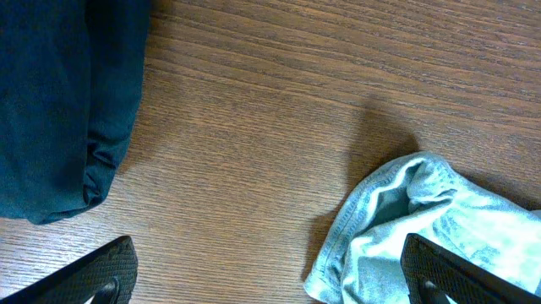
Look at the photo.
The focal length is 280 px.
1. Side offset from my fingertips to the grey cloth at pixel [414, 198]? Roughly is fine.
3 in right
2. Advance the TCP 1 in along its approach direction: would it remain short of the grey cloth at pixel [414, 198]? (Y/N)
Y
